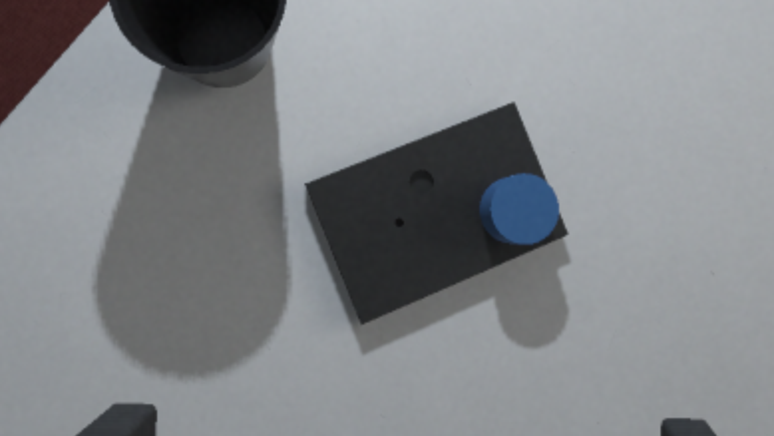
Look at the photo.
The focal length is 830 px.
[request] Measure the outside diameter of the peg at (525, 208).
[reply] ~3.7 cm
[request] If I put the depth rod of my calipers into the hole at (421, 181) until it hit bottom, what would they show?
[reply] ~0.4 cm
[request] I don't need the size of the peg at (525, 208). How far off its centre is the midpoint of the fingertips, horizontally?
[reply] ~10.5 cm
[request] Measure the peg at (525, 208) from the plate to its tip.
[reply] ~2.9 cm
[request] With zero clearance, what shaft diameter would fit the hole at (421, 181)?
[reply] ~1.3 cm
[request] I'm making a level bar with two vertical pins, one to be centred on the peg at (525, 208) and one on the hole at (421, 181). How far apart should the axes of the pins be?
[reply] ~5.3 cm
